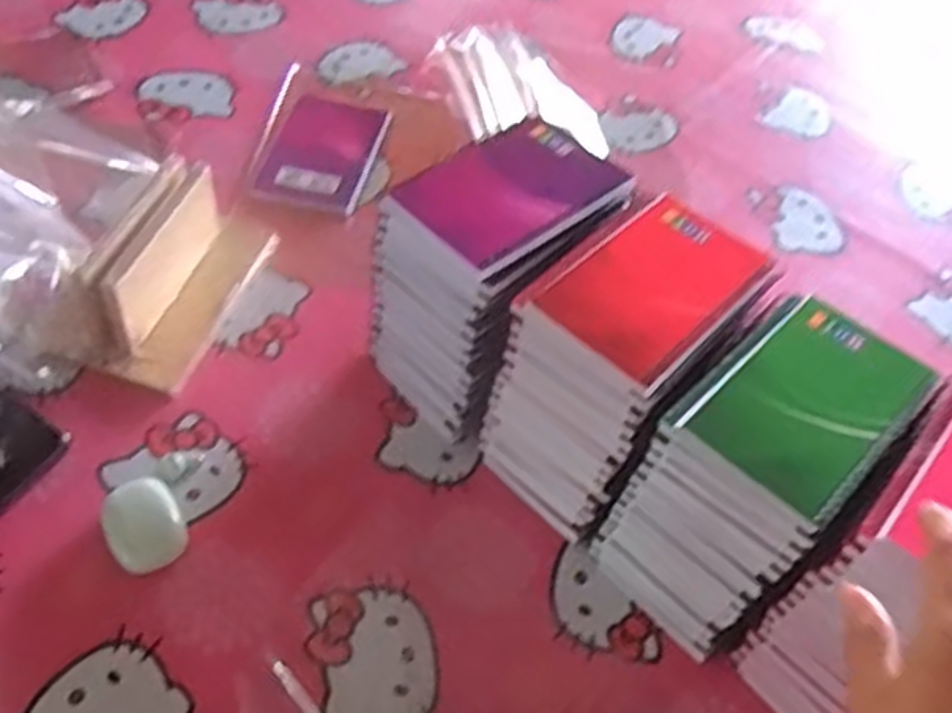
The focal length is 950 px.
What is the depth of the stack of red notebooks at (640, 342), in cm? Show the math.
Opposite edges: (702, 216), (503, 482)
True size ≈ 20.4 cm
Size in the image = √((702 − 503)² + (482 − 216)²) = 332 px
Distance = focal length × true size / size in the image = 950 × 20.4 / 332 = 58.4 cm
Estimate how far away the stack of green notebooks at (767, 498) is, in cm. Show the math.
Opposite edges: (861, 325), (641, 609)
True size ≈ 20.4 cm
Size in the image = √((861 − 641)² + (609 − 325)²) = 359 px
Distance = focal length × true size / size in the image = 950 × 20.4 / 359 = 54.0 cm
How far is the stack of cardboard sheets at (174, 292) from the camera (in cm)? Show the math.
Opposite edges: (206, 164), (72, 361)
True size ≈ 16.5 cm
Size in the image = √((206 − 72)² + (361 − 164)²) = 238 px
Distance = focal length × true size / size in the image = 950 × 16.5 / 238 = 65.9 cm
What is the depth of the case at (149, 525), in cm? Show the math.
Opposite edges: (125, 482), (162, 568)
True size ≈ 5.5 cm
Size in the image = √((162 − 125)² + (568 − 482)²) = 94 px
Distance = focal length × true size / size in the image = 950 × 5.5 / 94 = 55.6 cm
